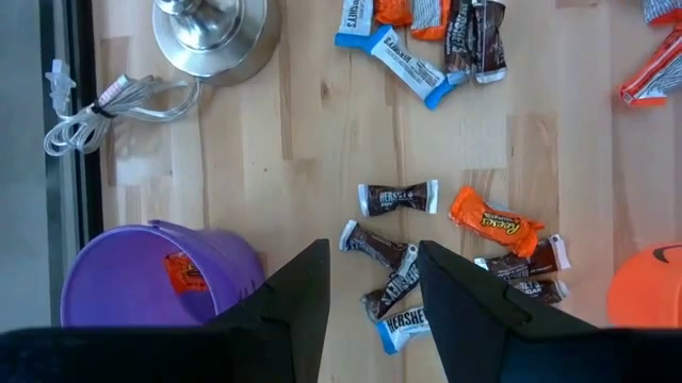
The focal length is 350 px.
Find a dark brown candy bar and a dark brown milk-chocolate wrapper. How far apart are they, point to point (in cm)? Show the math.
Dark brown candy bar: at (360, 239), depth ≈ 33.4 cm
Dark brown milk-chocolate wrapper: at (382, 198), depth ≈ 32.8 cm
Difference across the image ≈ 4.5 cm
Depth difference = 33.4 − 32.8 = 0.6 cm
Total distance = √(difference across the image² + depth difference²) = √(4.5² + 0.6²) = 4.5 cm
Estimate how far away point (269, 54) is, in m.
0.355
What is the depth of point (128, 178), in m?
0.399
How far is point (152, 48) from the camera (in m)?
0.386
